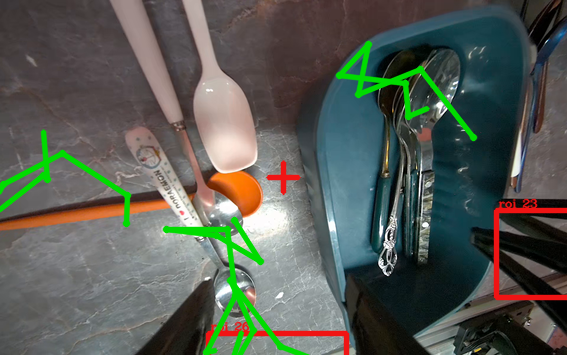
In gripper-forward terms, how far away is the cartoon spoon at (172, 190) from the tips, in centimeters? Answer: 5.1
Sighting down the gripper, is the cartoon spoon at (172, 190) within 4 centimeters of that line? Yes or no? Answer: no
